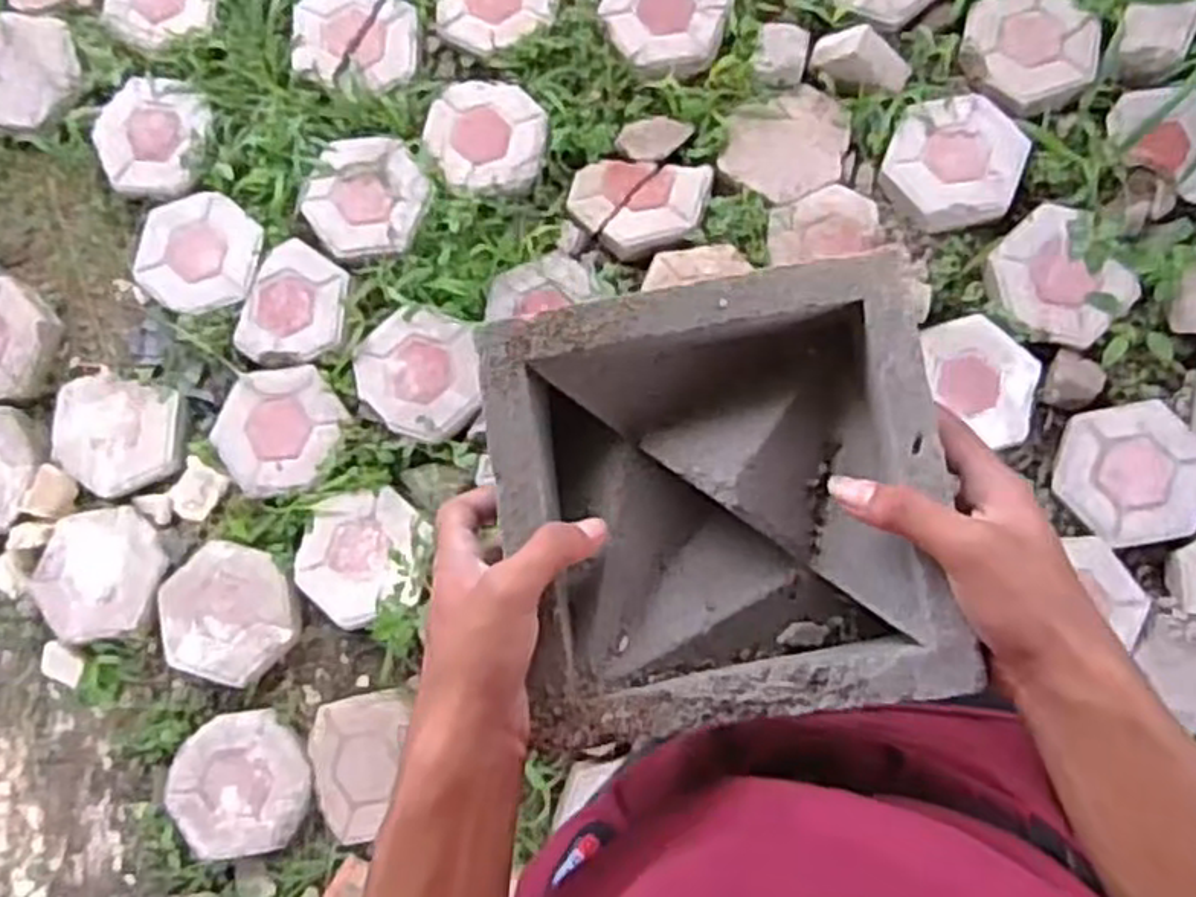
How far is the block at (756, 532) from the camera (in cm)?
47.5
